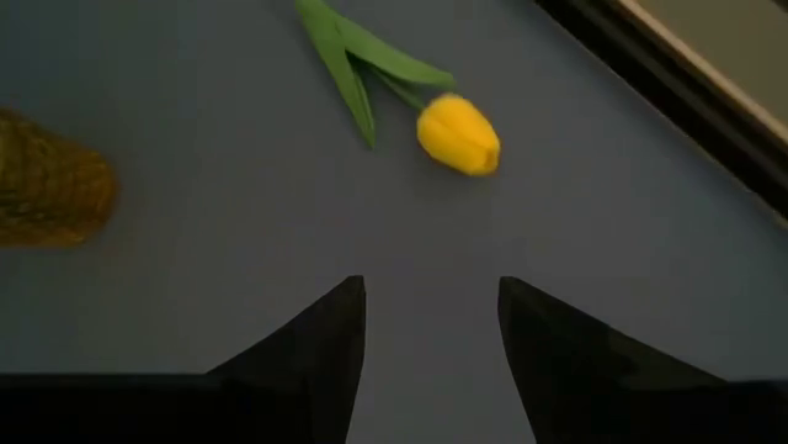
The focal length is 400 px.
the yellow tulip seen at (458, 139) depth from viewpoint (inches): 7.8
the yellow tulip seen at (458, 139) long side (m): 0.046
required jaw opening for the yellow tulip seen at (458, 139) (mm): 30
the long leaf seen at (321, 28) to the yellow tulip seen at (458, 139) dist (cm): 10.6
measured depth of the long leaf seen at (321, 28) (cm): 22.8
